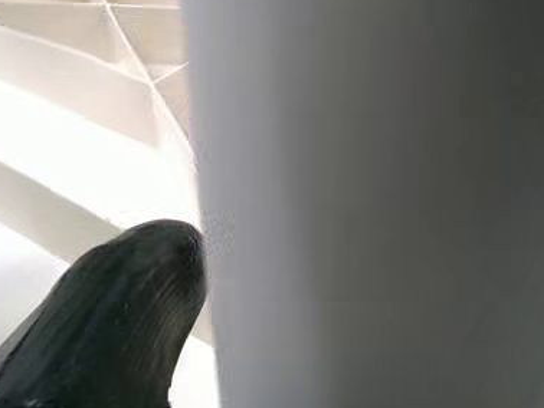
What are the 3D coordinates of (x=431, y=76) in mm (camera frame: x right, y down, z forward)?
(12, -10, 43)

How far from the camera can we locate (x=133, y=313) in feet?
0.233

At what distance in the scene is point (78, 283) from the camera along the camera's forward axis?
7.2cm

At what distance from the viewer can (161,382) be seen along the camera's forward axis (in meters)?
0.075

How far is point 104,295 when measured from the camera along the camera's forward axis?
0.231ft

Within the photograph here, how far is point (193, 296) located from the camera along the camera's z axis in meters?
0.085

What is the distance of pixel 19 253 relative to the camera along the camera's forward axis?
189 mm

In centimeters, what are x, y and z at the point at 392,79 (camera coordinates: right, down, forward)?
(1.0, -1.0, 4.5)

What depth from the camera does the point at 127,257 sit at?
0.251 feet

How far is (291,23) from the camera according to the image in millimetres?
45

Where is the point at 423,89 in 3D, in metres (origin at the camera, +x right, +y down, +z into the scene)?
(0.012, -0.009, 0.044)

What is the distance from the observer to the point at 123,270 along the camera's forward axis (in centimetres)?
7.4
